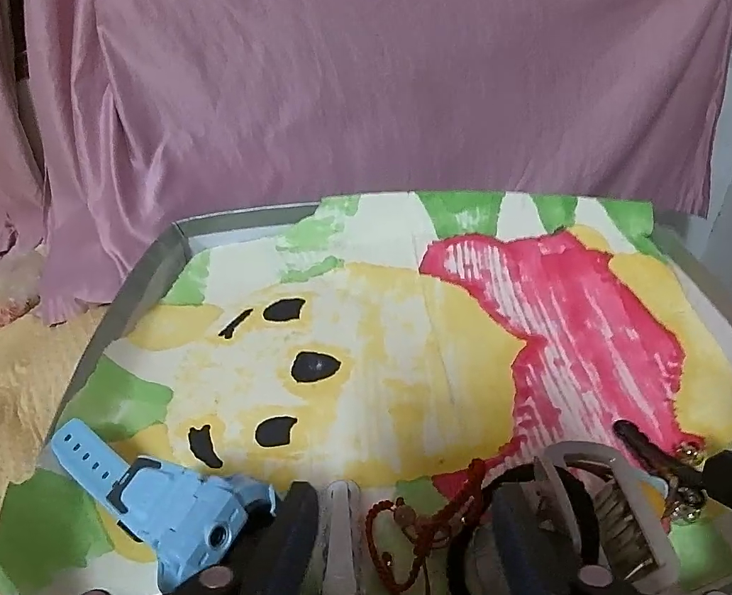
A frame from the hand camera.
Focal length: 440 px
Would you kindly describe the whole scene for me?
A grey-rimmed tray or table holds a painted picture of a yellow cartoon bear-like character in a red top, with green and white around it. Along the near edge lie a light blue watch, a red braided cord bracelet, a hair claw clip and other small items, with dark gripper fingers in front. A mauve curtain hangs behind it all.
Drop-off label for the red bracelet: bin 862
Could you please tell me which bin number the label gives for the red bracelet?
The label gives bin 862.
Where along the depth axis is the mauve curtain at (342, 45), counting from the camera? Use cm. Just the number.
72.4
How far off is the point at (357, 343) from whoever took this picture? Use cm. Just the number.
21.4
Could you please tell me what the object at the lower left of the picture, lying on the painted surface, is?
It is a light blue wristwatch with a strap that has holes in it.
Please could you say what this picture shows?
It shows small personal accessories, including a blue watch and a red cord bracelet, lying on a brightly painted cartoon picture in front of a mauve curtain.
